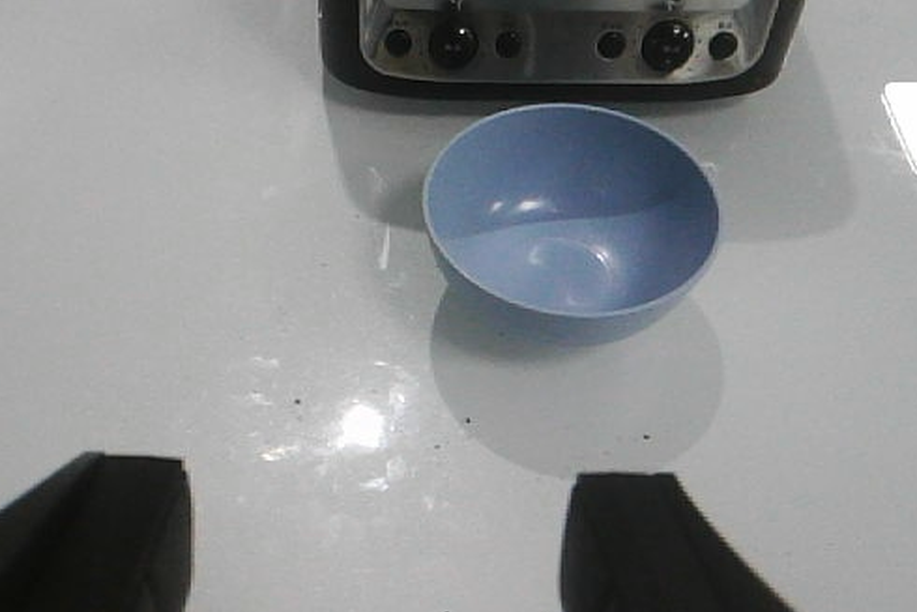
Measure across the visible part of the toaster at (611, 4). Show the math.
Physical span ≈ 25.5 cm
Edges: (319, 4), (803, 4)
Span in pixels = 803 - 319 = 484 px
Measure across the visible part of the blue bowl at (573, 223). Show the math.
Physical span ≈ 13.4 cm
Edges: (423, 212), (717, 212)
Span in pixels = 717 - 423 = 294 px
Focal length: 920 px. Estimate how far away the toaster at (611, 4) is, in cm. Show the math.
Distance = focal length · physical span / span in pixels = 920 · 25.5 / 484 = 48.5 cm
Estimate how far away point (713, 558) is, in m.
0.095
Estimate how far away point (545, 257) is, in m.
0.470
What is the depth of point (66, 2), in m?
0.619
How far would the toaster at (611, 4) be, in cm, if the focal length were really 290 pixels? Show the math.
Distance = focal length · physical span / span in pixels = 290 · 25.5 / 484 = 15.3 cm
